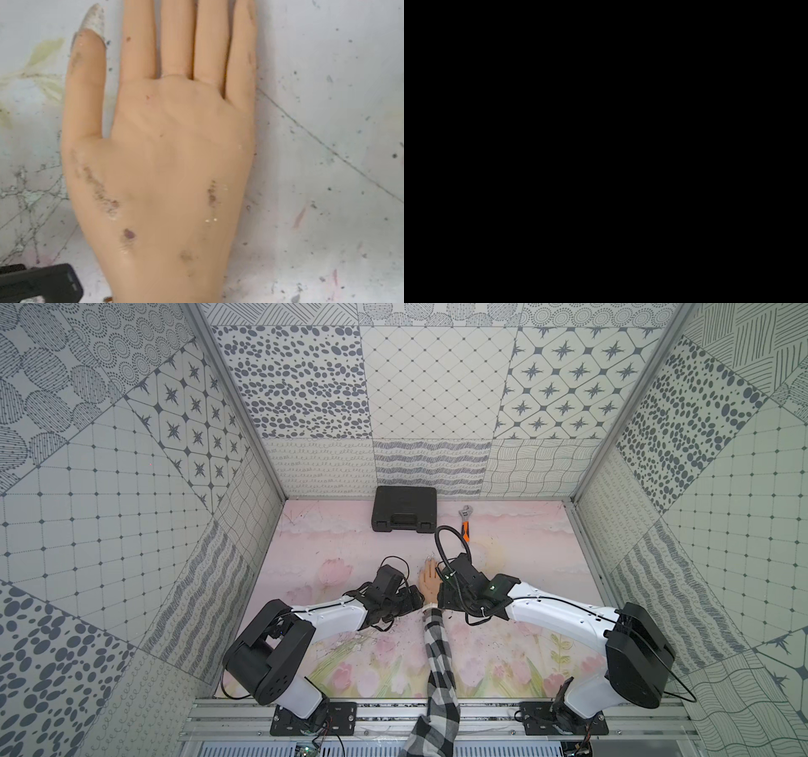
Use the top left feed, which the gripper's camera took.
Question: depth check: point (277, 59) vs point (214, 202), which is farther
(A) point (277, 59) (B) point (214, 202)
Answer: A

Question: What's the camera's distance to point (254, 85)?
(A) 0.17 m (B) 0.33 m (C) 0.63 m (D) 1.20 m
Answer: A

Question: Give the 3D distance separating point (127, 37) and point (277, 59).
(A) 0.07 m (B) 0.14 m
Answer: A

